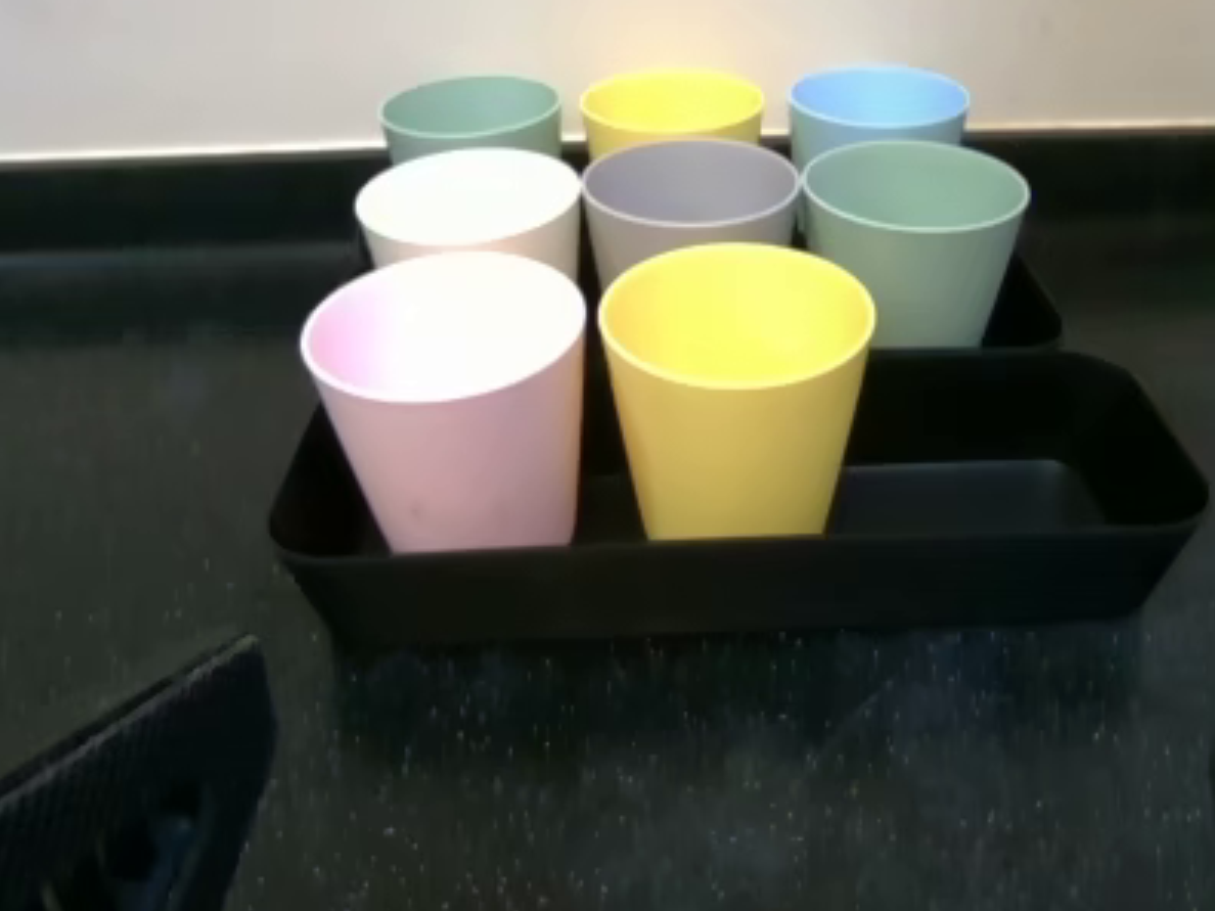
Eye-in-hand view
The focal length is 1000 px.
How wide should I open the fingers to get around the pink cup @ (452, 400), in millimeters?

about 65mm

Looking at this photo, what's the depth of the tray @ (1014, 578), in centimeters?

about 27.3cm

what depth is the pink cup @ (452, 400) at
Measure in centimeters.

about 23.7cm

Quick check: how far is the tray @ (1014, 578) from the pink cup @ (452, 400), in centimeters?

about 15.8cm

